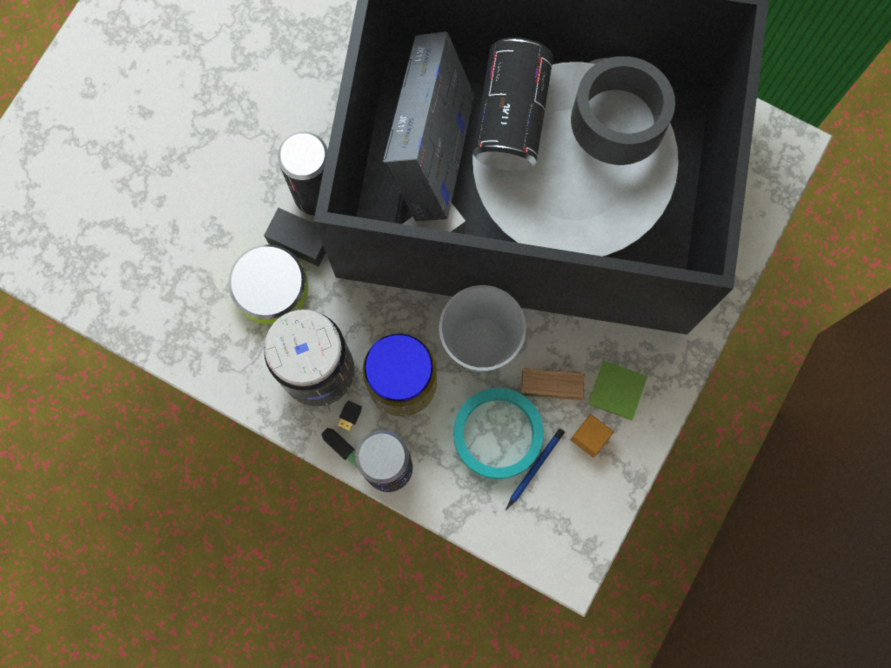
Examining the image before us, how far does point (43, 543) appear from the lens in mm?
1982

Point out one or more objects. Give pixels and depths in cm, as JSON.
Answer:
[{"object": "block", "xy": [296, 237], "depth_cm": 131.5}]

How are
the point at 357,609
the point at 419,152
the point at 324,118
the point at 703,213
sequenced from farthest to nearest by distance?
the point at 357,609, the point at 324,118, the point at 703,213, the point at 419,152

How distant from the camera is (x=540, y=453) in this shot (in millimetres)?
1301

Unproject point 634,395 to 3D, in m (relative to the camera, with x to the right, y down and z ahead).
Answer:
(0.208, 0.068, 1.307)

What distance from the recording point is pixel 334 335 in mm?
1182

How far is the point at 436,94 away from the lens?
49.29 inches

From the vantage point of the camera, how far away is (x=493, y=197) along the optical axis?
4.095ft

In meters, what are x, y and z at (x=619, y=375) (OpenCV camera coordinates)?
(0.193, 0.046, 1.312)

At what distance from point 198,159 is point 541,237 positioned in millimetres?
418

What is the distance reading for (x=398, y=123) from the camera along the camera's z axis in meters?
1.233

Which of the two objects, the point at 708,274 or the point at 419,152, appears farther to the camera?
the point at 419,152

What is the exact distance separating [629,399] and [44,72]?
2.546ft

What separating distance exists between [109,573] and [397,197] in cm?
97.0

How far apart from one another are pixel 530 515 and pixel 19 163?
0.708 metres

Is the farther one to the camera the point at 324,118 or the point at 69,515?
the point at 69,515

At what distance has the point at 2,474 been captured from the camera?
200.5 centimetres

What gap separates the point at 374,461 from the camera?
3.827 feet
